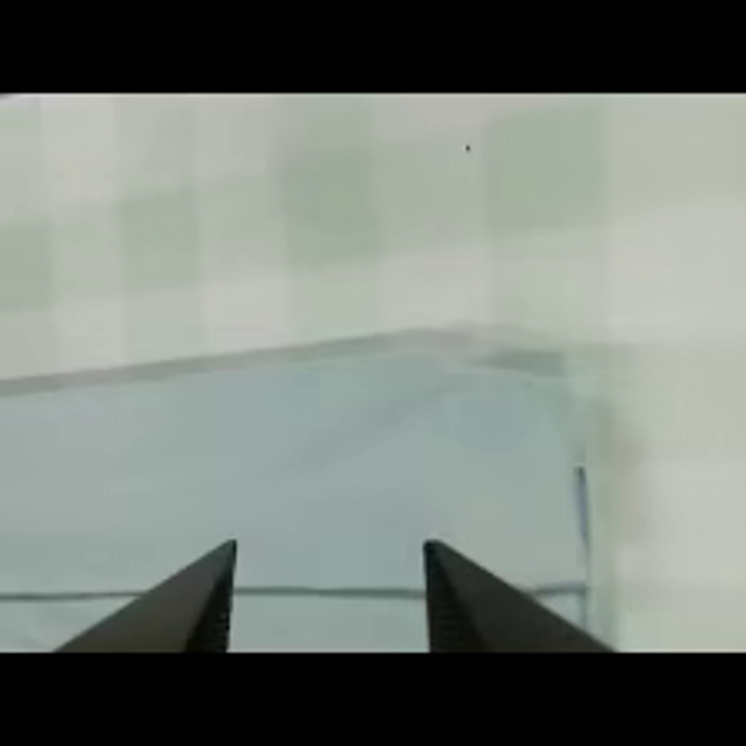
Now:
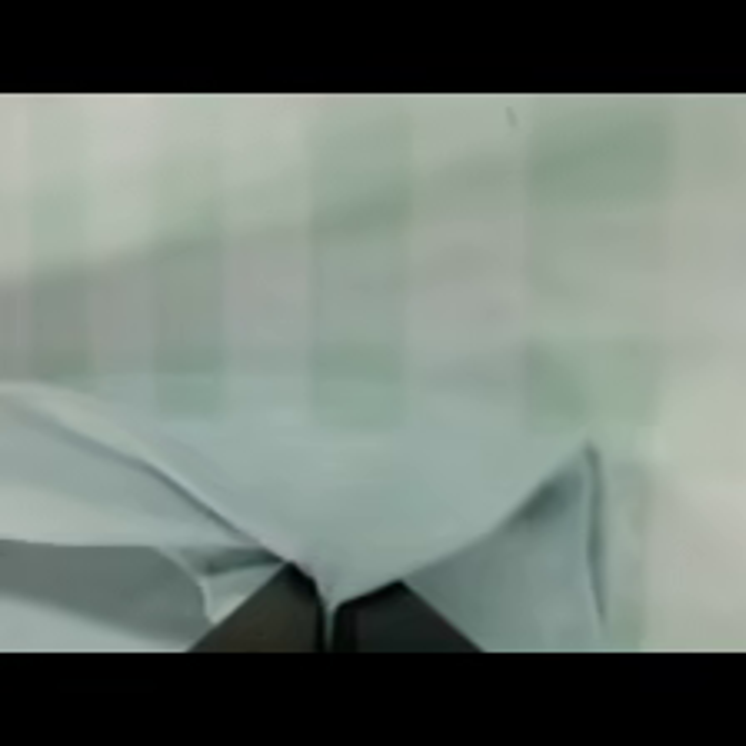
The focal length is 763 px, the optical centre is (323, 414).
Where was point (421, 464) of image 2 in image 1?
[411, 472]
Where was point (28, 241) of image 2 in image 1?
out of view
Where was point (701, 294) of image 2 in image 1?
[644, 305]
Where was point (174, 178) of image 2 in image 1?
[154, 229]
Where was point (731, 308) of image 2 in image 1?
[669, 315]
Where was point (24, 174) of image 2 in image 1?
out of view
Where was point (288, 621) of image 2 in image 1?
on the gripper
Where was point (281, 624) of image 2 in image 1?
on the gripper
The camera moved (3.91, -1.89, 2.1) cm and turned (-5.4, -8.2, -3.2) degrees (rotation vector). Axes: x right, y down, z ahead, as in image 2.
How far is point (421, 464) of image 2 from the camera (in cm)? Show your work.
Same point in image 1: (411, 472)
Lens distortion: small
Corrected for the turn = (411, 472) rotated by (5.4, 8.2, 3.2) degrees = (522, 409)
Parallax in x = 522 − 421 = 101 px
Pixels from centre = 522 − 323 = 199 px
Depth = (focal length × move right − pixels from centre × move ahead) ÷ parallax = (763 × 3.91 − 199 × 2.1) ÷ 101 = (2983.33 − 417.9) ÷ 101 = 2565.43 ÷ 101 = 25.4 cm
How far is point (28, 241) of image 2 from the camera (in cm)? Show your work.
Same point in image 1: out of view, so can't triangulate
Depth ≈ 36.1 cm
